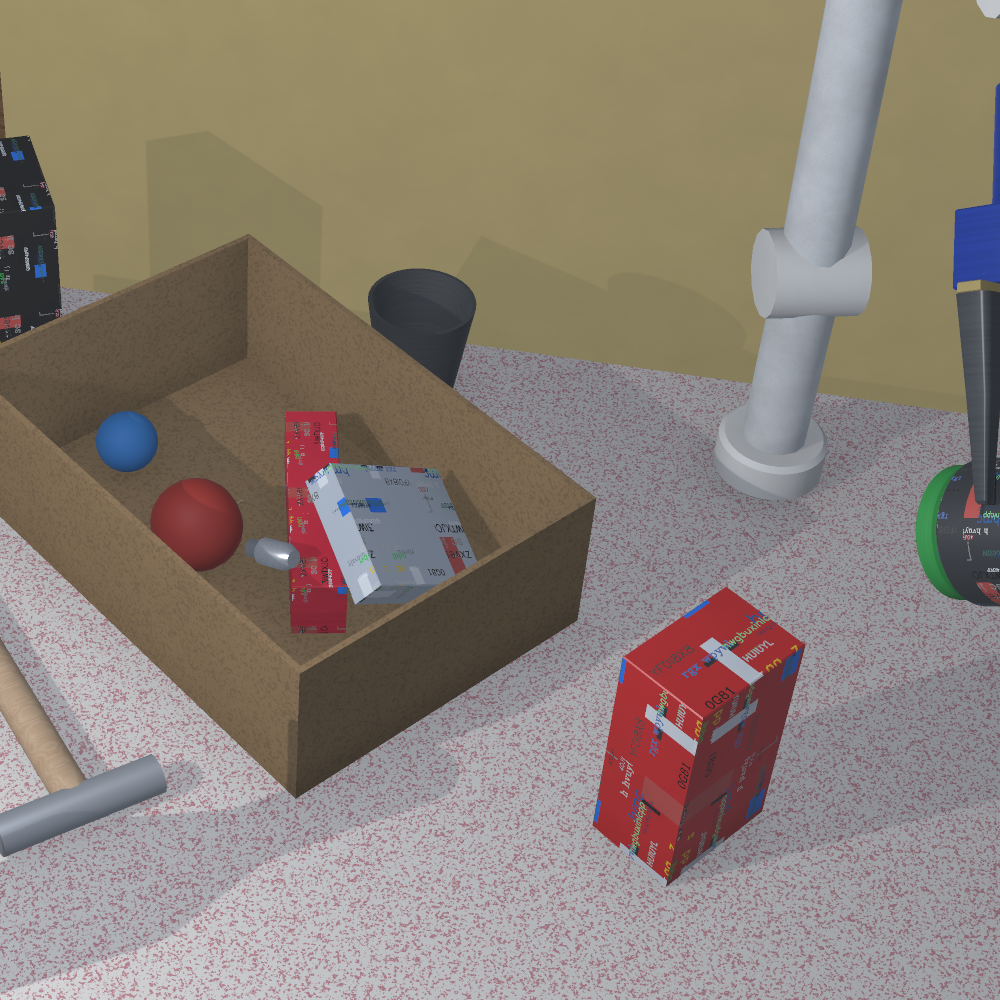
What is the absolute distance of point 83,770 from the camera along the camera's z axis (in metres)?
1.400

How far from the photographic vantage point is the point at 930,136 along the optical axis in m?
1.829

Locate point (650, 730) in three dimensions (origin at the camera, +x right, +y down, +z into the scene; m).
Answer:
(0.092, 0.140, 1.305)

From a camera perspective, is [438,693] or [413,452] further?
[413,452]

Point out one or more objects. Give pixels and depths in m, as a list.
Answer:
- plug (273, 553): 1.473 m
- cup (424, 312): 1.709 m

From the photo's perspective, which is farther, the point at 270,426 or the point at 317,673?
the point at 270,426

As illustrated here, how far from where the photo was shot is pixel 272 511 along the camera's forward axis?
5.223ft

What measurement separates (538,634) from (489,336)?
22.74 inches

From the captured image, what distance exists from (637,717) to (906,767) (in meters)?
0.252

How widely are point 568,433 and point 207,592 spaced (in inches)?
16.57

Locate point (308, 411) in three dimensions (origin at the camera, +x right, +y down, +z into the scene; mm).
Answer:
(-144, -66, 1607)

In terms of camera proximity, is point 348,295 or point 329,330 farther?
point 348,295

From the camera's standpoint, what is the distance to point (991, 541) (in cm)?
115.5

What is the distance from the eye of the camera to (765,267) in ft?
5.061

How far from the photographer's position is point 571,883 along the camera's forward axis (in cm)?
136.6

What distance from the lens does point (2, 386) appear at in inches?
60.81

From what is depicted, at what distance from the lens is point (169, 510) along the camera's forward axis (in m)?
1.499

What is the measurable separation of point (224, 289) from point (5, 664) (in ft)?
1.228
